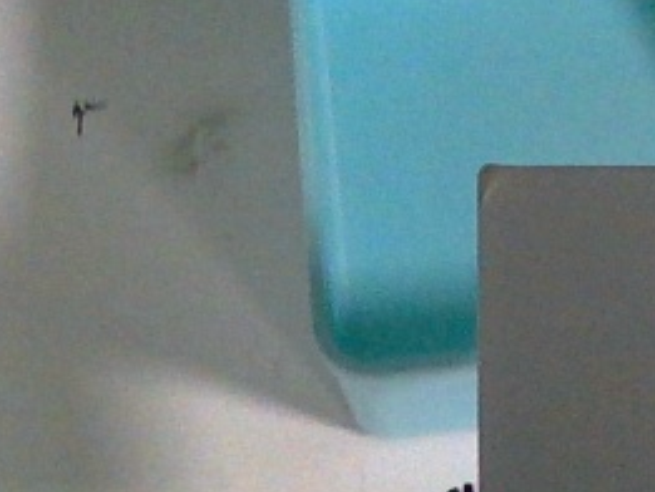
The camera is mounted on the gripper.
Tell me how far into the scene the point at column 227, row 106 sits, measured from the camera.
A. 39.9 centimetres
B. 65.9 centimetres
A. 39.9 centimetres
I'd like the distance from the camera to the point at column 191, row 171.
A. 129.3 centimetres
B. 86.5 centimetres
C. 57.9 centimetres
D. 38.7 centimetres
D. 38.7 centimetres
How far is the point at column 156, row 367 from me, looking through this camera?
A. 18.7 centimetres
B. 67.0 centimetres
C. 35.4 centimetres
C. 35.4 centimetres
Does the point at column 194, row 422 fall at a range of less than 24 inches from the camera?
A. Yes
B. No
A. Yes
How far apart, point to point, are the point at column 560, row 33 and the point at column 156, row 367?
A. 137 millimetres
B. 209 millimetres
B. 209 millimetres
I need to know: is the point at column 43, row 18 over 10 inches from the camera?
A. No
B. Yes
B. Yes
